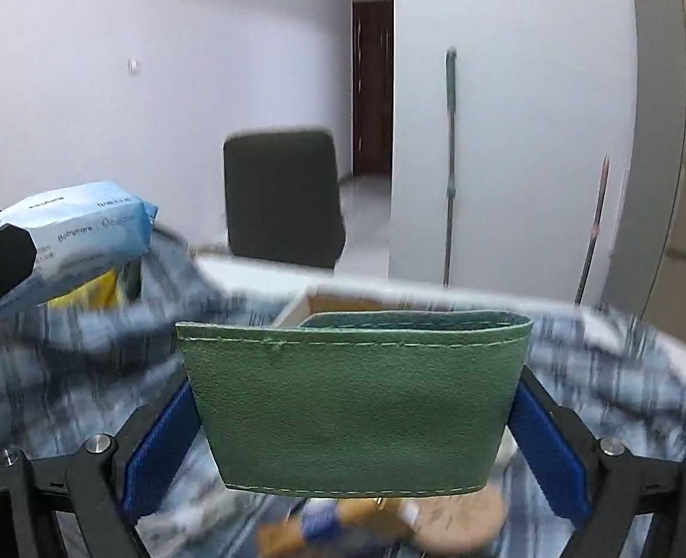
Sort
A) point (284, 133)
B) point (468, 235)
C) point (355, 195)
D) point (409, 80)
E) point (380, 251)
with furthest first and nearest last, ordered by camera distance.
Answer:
point (355, 195)
point (380, 251)
point (468, 235)
point (409, 80)
point (284, 133)

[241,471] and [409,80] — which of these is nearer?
[241,471]

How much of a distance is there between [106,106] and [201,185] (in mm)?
869

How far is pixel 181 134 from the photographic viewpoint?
6.194 feet

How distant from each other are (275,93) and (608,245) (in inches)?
100.23

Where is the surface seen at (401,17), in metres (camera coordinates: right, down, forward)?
(0.222, -0.999, 1.136)

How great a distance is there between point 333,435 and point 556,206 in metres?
1.427

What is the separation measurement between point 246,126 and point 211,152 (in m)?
0.409

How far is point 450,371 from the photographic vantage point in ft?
0.298

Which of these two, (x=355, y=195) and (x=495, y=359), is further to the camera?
(x=355, y=195)

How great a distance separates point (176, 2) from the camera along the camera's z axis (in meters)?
1.486

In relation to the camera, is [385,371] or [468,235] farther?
[468,235]

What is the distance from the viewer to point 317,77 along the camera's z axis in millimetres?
3157

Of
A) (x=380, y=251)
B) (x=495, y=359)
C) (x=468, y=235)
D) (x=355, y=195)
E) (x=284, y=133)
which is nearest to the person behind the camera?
(x=495, y=359)

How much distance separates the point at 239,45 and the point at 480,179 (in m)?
1.913

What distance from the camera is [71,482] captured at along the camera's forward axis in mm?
53

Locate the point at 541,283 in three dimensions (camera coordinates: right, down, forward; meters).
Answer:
(0.827, 0.026, 1.375)

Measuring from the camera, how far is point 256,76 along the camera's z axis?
7.752 ft

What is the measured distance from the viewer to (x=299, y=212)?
1.176m

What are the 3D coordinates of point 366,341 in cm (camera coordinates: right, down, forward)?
(0.6, 1.5, 8.9)

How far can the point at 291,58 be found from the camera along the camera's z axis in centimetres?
269.0

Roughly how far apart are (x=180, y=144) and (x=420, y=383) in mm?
2210

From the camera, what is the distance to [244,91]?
2295 millimetres
